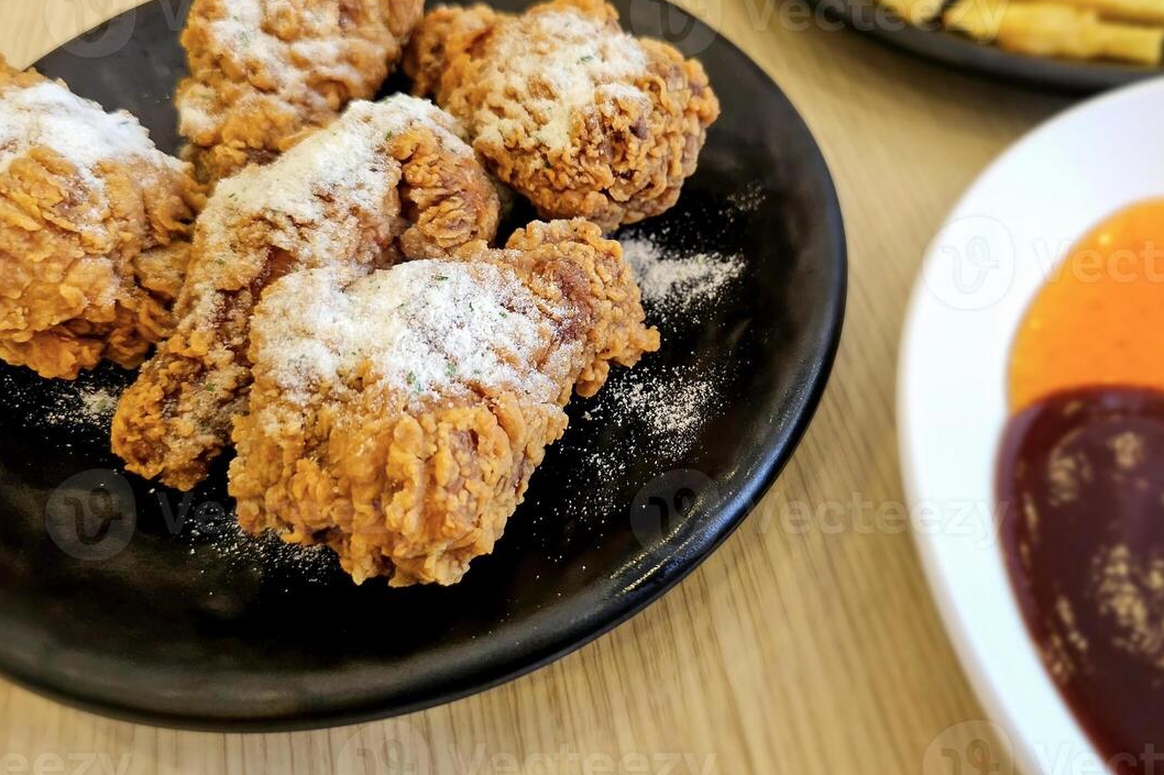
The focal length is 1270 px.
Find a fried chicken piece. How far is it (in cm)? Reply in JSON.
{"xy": [425, 396], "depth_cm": 20.1}
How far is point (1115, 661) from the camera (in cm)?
20.2
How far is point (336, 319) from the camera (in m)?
0.210
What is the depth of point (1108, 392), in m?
0.237
